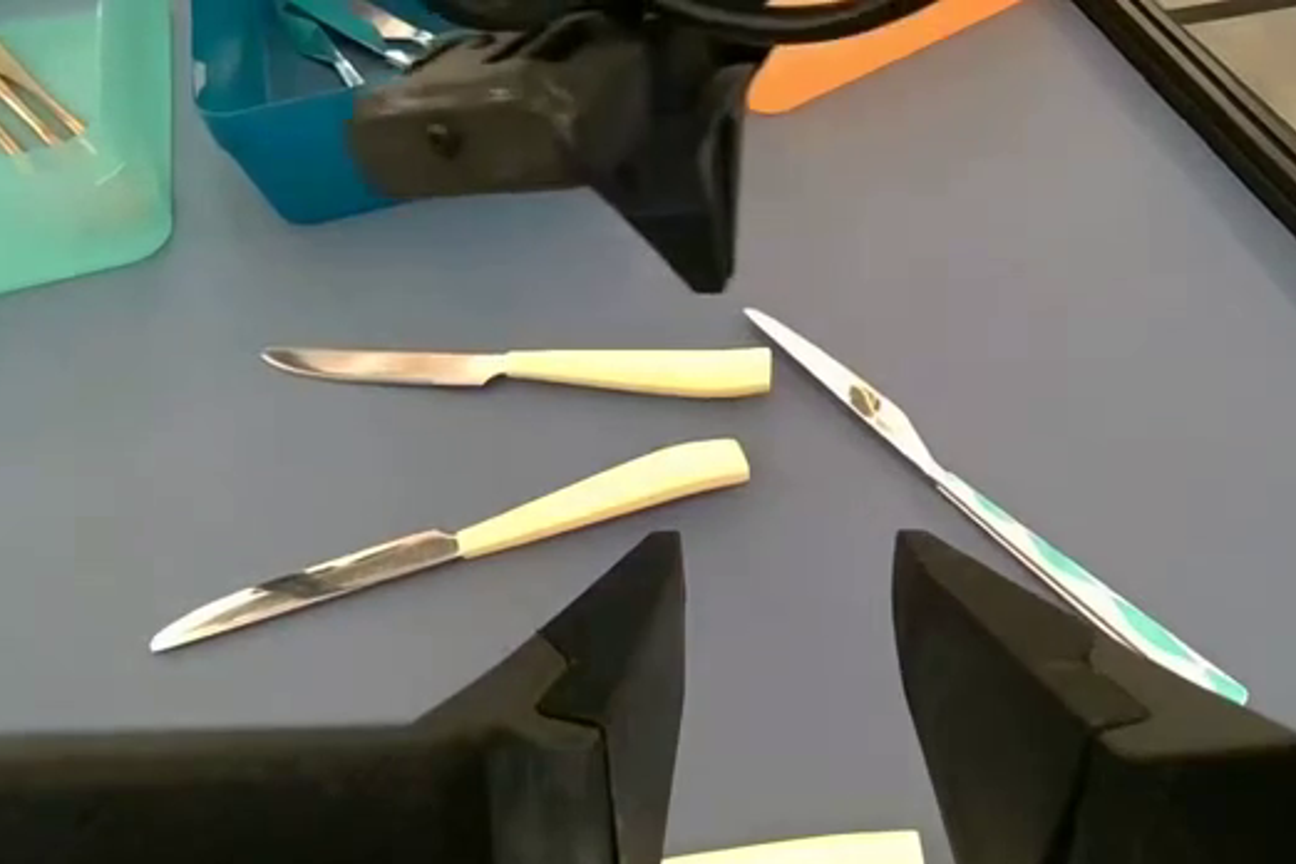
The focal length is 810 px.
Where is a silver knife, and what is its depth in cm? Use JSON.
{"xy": [696, 468], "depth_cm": 30.1}
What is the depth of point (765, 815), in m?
0.248
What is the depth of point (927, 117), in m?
0.430
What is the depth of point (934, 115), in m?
0.431
